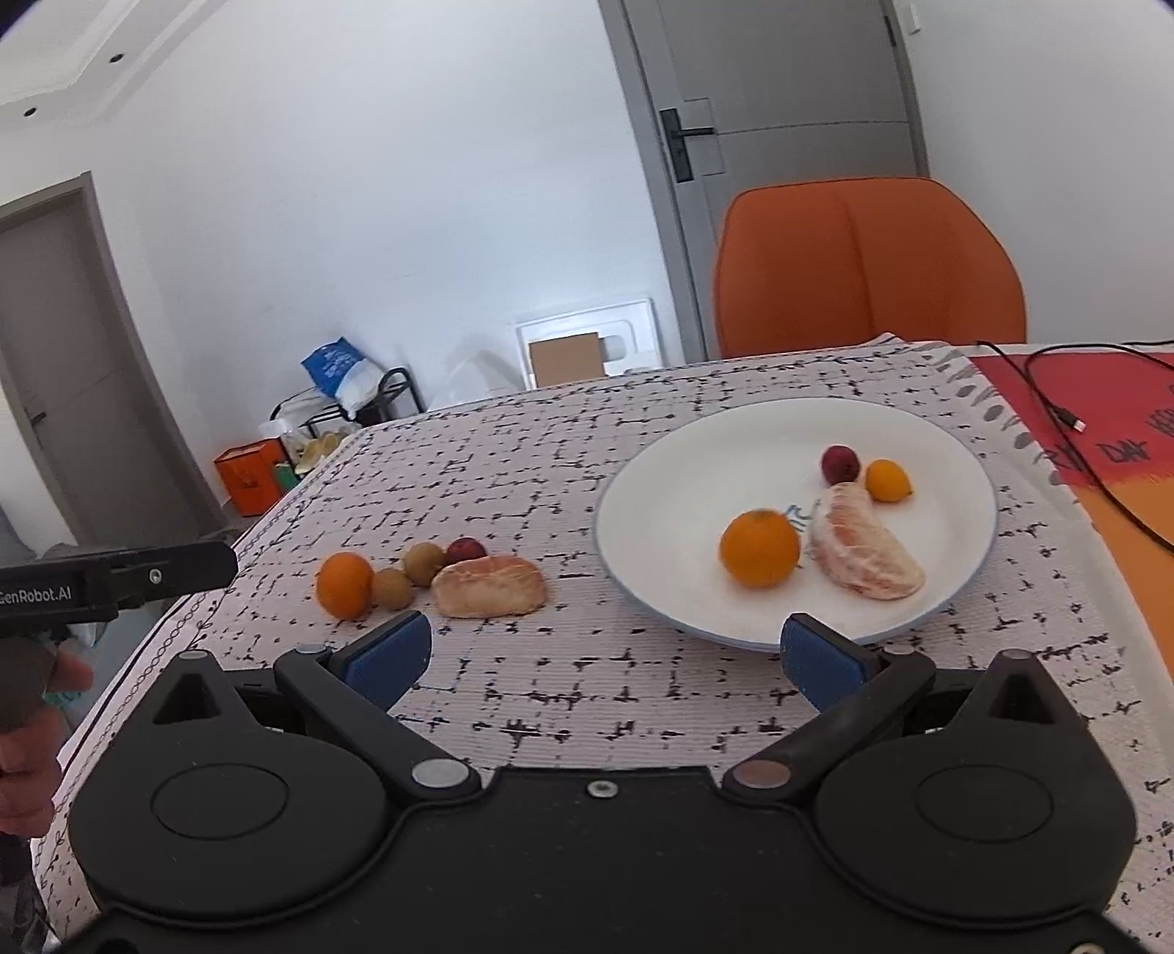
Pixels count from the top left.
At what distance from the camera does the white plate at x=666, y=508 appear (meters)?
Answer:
0.312 meters
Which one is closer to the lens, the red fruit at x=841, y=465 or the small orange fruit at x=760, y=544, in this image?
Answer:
the small orange fruit
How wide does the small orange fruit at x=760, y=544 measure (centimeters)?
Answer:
3.6 centimeters
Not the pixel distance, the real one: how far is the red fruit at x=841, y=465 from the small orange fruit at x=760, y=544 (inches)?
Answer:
3.7 inches
